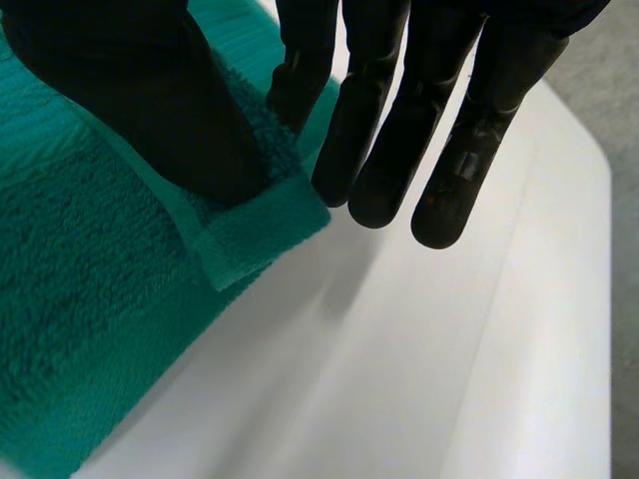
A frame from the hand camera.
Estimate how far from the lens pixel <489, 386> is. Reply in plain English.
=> As far as I can tell, pixel <489, 386> is 22.1cm from the camera.
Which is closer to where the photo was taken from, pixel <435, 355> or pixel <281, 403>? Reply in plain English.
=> Checking pixel <435, 355> against pixel <281, 403>, the one with less depth is pixel <281, 403>.
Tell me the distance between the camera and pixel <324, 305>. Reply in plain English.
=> Measured from the camera, pixel <324, 305> is 18.3cm away.
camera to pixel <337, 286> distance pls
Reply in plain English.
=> Pixel <337, 286> has a depth from the camera of 19.0cm.
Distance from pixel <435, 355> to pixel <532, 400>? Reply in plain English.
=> The actual distance between pixel <532, 400> and pixel <435, 355> is close to 8.3cm.
